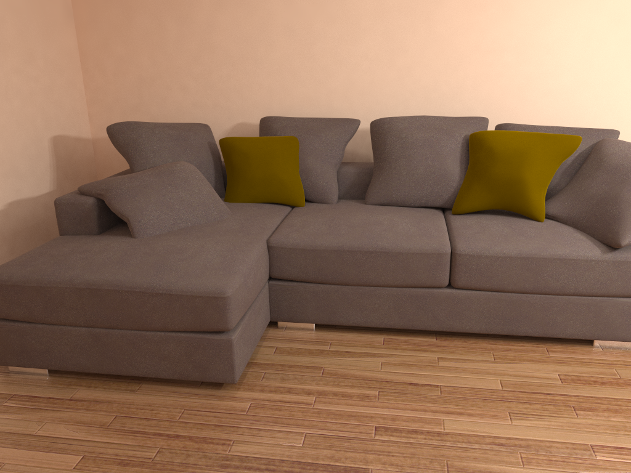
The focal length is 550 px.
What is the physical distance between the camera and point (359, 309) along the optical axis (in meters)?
3.04

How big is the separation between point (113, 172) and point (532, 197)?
10.9 ft

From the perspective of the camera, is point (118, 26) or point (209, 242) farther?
point (118, 26)

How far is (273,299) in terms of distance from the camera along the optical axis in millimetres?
3108

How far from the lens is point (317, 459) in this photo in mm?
2142

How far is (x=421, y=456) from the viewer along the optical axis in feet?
7.05

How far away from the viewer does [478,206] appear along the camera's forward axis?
3.29 meters

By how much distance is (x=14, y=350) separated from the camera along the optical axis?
2.71 m

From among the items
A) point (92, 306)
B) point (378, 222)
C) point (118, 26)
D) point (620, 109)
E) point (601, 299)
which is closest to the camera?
point (92, 306)

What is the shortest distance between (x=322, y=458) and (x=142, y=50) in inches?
134

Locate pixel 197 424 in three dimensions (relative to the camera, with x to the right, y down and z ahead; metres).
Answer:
(-0.51, 0.81, 2.37)

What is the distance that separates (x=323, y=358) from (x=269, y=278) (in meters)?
0.57

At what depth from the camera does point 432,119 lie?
3.61 metres

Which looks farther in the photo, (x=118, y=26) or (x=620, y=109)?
(x=118, y=26)

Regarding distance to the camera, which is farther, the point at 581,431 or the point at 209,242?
the point at 209,242

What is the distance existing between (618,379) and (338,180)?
6.82 feet

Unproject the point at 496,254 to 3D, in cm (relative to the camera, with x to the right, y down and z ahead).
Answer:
(93, 9, 281)

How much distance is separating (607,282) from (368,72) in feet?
7.22

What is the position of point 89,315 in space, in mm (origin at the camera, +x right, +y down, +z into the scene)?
(-1063, 372, 2565)

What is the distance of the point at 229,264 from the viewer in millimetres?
2655

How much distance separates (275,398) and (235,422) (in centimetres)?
23

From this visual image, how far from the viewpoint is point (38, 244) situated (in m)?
3.93

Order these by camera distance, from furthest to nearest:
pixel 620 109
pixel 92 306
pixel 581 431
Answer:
pixel 620 109 > pixel 92 306 > pixel 581 431
